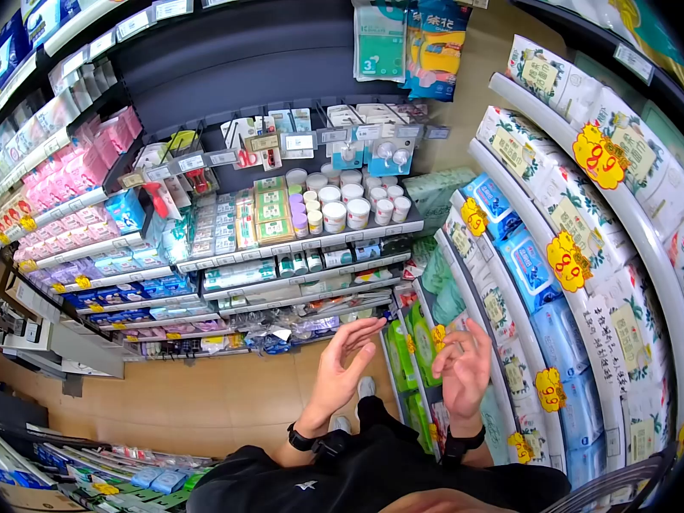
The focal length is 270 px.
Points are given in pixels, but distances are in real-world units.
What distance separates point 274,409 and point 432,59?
1899 mm

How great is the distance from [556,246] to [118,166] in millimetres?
1035

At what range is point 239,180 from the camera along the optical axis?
0.89 m

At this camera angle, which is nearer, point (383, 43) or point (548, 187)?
point (548, 187)

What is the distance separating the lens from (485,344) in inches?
11.89

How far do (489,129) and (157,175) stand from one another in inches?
30.65

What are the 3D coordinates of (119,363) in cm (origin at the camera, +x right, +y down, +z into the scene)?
(-167.8, 82.5, 134.8)

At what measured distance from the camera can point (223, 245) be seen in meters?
0.80

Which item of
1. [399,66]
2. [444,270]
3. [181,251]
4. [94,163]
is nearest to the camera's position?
[94,163]

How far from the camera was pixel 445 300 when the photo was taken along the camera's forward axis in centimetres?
90.9

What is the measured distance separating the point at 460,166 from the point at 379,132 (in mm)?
624

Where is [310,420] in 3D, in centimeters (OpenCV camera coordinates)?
(-4.3, 24.3, 33.7)

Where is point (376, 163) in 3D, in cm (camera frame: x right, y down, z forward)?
(10.3, -27.2, 74.5)

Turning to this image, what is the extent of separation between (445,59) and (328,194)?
0.57m

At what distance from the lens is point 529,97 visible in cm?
32.5

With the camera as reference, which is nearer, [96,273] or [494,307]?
[494,307]

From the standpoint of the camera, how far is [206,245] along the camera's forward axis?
0.80 meters

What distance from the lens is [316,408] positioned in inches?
13.23

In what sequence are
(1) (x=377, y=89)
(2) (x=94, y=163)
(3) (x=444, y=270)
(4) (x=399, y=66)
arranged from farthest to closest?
(3) (x=444, y=270) > (1) (x=377, y=89) > (4) (x=399, y=66) > (2) (x=94, y=163)

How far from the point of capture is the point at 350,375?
329 millimetres

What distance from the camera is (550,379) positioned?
37.6 centimetres

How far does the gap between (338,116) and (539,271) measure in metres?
0.65

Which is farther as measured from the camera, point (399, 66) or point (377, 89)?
point (377, 89)
